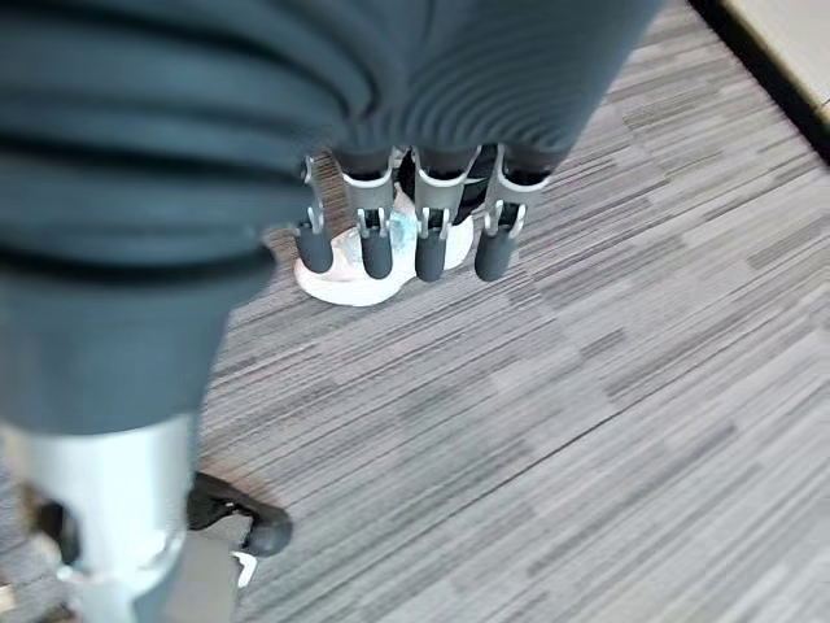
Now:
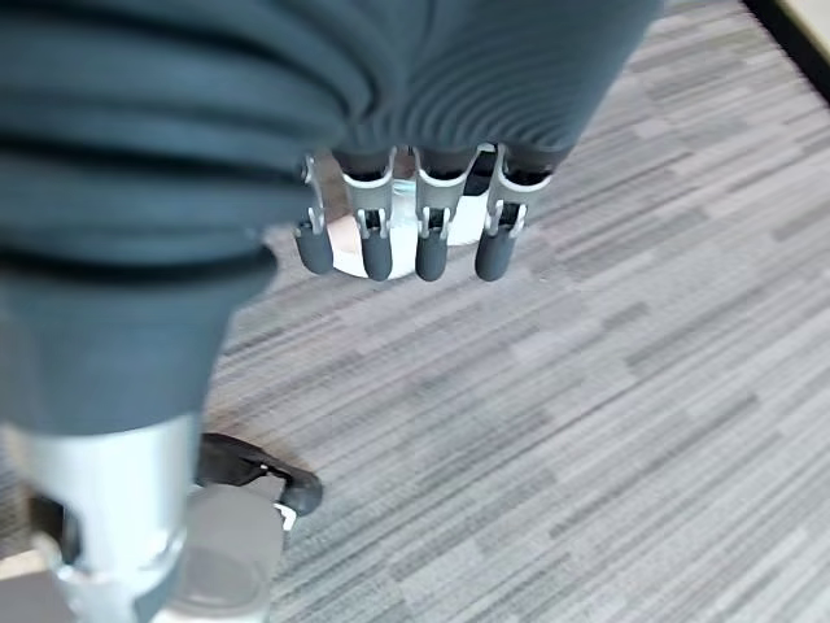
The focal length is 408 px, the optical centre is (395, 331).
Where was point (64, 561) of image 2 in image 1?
on the gripper
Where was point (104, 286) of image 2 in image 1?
on the gripper
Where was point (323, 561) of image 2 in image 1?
[292, 604]
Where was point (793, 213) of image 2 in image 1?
[769, 242]
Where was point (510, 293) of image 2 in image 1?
[488, 321]
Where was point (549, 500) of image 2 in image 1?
[527, 535]
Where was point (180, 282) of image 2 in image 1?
on the gripper
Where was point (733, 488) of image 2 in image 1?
[714, 521]
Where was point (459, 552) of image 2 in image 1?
[433, 592]
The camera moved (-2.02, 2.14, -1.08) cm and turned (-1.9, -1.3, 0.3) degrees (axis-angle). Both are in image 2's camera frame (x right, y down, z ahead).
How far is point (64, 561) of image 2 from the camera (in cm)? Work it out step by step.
In image 1: it moves with the camera, so can't triangulate
Estimated depth ≈ 7.3 cm
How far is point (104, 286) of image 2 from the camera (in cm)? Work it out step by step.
In image 1: it moves with the camera, so can't triangulate
Estimated depth ≈ 5.6 cm
